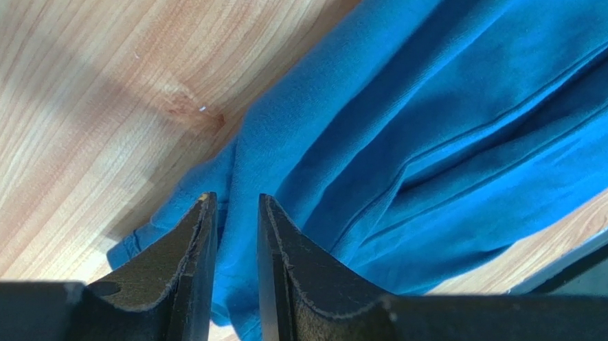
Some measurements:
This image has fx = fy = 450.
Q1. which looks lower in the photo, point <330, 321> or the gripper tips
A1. point <330, 321>

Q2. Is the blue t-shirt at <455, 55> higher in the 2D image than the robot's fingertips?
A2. yes

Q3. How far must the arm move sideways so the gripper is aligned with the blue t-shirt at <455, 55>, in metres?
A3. right: 0.085

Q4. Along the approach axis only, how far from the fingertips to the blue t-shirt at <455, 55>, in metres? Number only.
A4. 0.060

